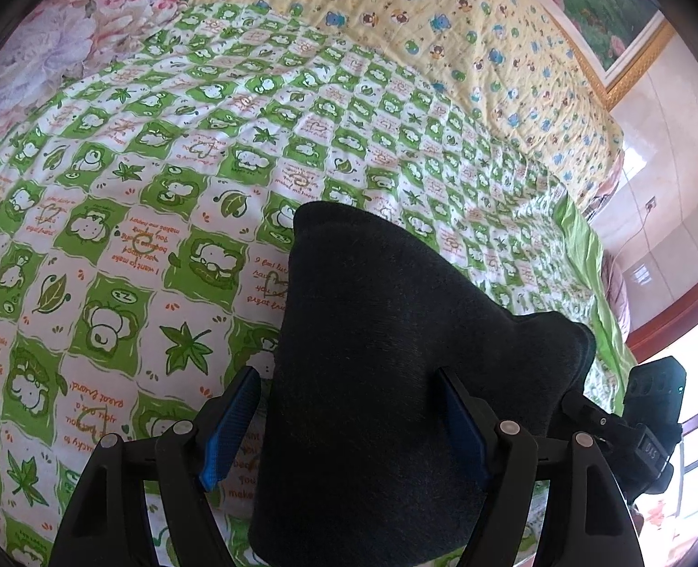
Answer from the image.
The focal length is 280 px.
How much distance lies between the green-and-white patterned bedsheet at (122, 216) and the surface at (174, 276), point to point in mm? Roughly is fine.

Straight line: 56 mm.

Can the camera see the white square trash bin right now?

No

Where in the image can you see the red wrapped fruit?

This photo doesn't show any red wrapped fruit.

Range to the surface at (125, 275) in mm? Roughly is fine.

That's 113 mm.

